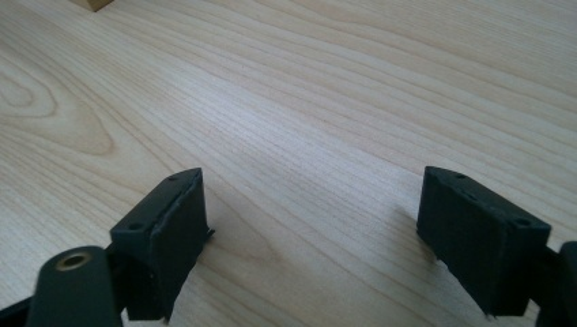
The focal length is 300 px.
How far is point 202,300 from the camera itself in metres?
0.092

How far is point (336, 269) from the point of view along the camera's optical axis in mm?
97

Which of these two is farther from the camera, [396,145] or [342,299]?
[396,145]

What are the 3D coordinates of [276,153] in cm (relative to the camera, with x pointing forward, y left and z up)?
(11.8, 0.4, 0.4)

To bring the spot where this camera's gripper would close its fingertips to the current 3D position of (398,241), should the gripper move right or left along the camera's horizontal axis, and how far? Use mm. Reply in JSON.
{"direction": "right", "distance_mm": 29}

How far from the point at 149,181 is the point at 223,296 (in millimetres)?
51

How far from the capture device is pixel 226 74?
0.140 meters

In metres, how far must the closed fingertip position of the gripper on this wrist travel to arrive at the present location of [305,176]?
0.003

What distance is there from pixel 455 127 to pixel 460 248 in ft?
0.233

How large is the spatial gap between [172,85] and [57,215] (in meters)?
0.070

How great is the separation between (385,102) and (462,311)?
0.084 metres

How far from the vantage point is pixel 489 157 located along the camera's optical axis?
0.387 ft

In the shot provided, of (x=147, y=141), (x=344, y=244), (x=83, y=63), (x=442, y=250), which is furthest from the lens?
(x=83, y=63)

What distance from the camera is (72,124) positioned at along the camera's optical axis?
125 millimetres

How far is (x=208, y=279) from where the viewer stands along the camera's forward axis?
0.095 metres

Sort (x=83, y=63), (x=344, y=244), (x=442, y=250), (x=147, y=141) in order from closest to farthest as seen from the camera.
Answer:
(x=442, y=250)
(x=344, y=244)
(x=147, y=141)
(x=83, y=63)

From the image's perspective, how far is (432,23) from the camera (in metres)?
0.159

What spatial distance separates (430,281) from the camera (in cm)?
9.5

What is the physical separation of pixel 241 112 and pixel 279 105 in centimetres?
1.7

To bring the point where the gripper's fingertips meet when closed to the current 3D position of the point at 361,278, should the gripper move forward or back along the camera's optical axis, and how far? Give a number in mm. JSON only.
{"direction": "back", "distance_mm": 17}

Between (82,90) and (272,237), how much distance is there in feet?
0.367

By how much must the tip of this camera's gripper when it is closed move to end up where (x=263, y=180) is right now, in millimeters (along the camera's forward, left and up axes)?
(0, 18, 0)

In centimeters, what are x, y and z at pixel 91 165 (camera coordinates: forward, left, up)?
(11.6, 7.7, -0.1)

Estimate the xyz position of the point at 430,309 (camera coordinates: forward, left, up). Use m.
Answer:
(0.091, -0.044, -0.045)

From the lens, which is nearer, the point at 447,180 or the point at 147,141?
the point at 447,180

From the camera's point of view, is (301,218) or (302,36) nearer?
(301,218)

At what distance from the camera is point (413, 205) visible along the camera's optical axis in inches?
4.24
